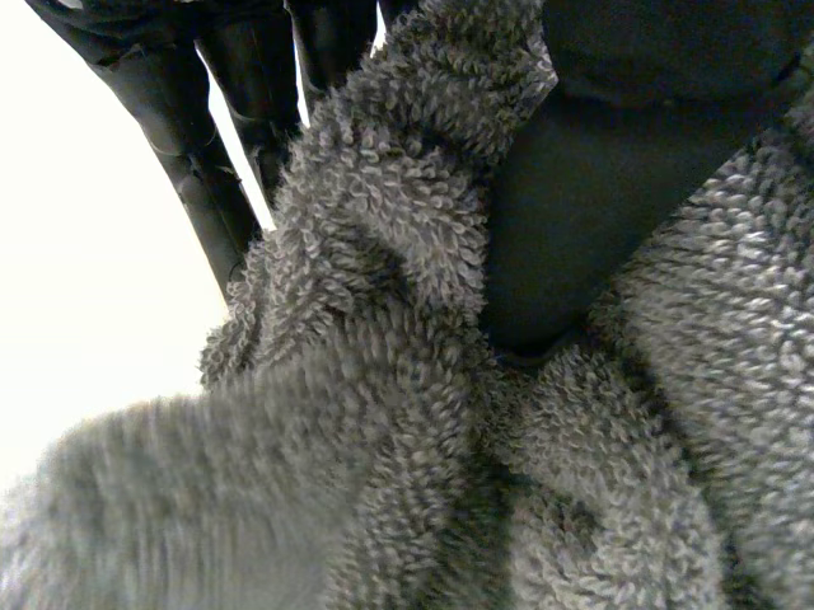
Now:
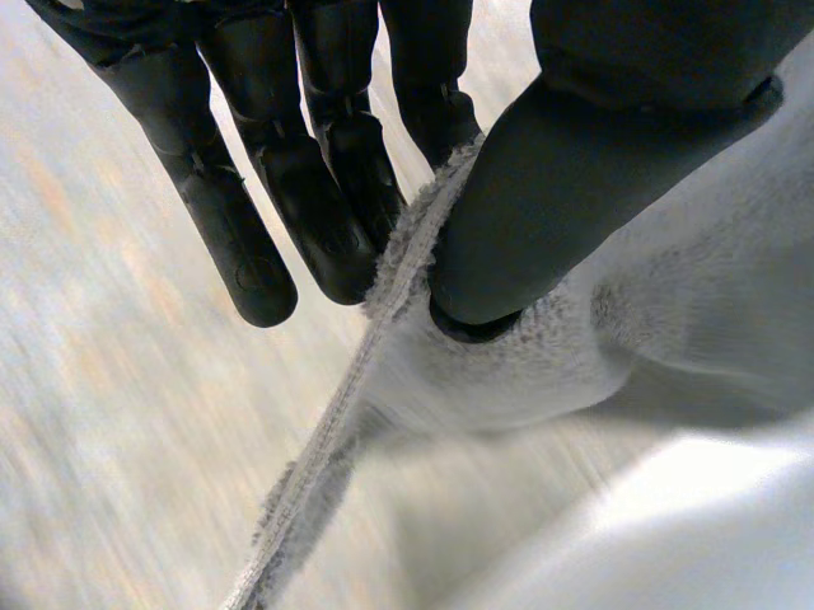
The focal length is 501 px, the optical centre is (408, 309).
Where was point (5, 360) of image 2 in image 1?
out of view
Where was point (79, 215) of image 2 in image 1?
out of view
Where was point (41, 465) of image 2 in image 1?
out of view
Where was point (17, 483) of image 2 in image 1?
out of view
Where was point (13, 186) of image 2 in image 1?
out of view
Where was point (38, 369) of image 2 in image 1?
out of view
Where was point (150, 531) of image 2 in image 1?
out of view
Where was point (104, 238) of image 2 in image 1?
out of view
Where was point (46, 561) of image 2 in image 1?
out of view
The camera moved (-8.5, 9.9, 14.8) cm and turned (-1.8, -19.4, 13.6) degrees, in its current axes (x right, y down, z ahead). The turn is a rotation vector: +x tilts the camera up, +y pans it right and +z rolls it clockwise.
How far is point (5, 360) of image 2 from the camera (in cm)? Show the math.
In image 1: out of view, so can't triangulate
Estimated depth ≈ 49.8 cm
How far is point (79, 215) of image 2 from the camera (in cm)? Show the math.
In image 1: out of view, so can't triangulate
Estimated depth ≈ 52.1 cm
